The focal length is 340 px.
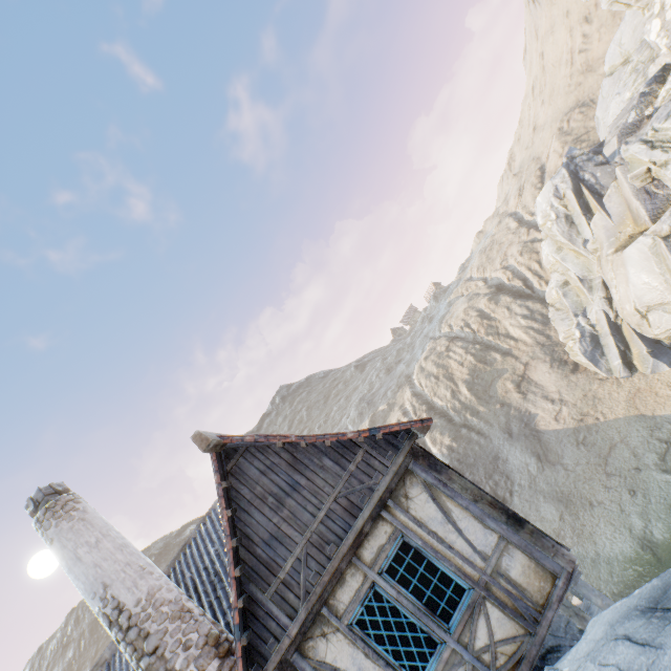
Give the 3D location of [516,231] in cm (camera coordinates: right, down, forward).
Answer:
(2352, -1356, 4362)

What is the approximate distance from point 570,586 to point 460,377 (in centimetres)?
3357

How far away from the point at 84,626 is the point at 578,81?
137265 mm

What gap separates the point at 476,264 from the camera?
176 feet

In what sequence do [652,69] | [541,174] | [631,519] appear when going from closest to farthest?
[631,519]
[652,69]
[541,174]

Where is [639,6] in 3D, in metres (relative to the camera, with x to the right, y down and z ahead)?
(18.50, -20.04, 20.45)

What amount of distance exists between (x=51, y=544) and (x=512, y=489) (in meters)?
27.9

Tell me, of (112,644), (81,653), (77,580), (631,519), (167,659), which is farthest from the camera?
(81,653)

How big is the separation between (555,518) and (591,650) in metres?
21.3

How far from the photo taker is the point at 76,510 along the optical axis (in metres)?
5.97

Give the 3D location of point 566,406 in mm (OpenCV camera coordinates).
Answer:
(17410, 5329, 25266)

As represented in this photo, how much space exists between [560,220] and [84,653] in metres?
117

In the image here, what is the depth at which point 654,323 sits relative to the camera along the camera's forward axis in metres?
20.5

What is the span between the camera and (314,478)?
5.89 meters

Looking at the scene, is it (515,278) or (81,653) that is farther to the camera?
(81,653)

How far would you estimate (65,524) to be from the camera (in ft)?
18.9

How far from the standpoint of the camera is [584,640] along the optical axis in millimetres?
4375

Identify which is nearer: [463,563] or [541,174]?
[463,563]

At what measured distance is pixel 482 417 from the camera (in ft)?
106

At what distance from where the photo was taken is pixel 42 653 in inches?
3115

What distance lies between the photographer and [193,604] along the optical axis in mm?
5555

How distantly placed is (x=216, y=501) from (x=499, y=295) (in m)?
39.6

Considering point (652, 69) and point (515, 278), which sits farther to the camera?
point (515, 278)
